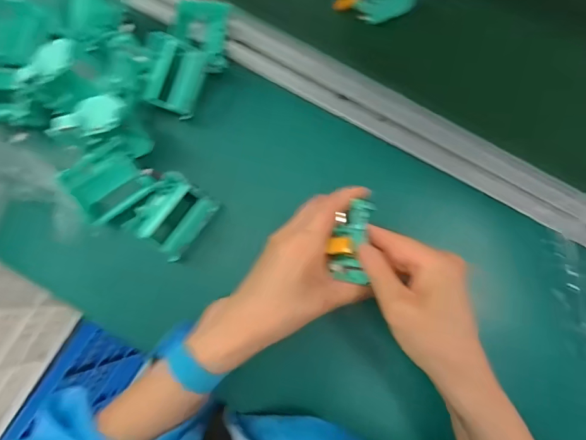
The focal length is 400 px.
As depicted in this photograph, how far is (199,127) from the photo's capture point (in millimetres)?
434

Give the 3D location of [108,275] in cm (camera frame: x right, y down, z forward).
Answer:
(-19.3, 5.7, 45.0)

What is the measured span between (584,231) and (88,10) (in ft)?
1.779

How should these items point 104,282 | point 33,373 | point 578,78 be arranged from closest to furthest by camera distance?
1. point 104,282
2. point 578,78
3. point 33,373

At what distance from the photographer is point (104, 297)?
0.456 m

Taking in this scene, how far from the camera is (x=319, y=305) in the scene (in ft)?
1.089

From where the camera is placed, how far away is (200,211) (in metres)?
0.391

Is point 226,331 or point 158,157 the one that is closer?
point 226,331

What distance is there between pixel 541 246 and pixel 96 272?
17.84 inches

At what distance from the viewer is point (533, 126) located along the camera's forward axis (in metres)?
0.601

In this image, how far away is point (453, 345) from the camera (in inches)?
10.97

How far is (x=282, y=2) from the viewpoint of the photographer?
0.702m

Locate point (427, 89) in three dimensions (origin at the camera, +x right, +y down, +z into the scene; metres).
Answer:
(0.251, -0.243, 0.718)

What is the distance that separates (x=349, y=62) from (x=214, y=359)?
2.052 ft

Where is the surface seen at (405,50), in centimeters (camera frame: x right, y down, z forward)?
(21.1, -31.7, 71.9)

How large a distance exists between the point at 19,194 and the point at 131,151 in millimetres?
109

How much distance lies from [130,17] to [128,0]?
1.6cm

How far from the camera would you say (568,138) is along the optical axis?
1.826 feet

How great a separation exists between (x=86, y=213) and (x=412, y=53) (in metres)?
0.600

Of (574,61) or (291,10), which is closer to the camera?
(574,61)

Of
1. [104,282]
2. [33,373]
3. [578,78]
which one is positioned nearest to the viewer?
[104,282]

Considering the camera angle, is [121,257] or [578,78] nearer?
[121,257]

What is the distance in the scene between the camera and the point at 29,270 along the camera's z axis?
1.398ft
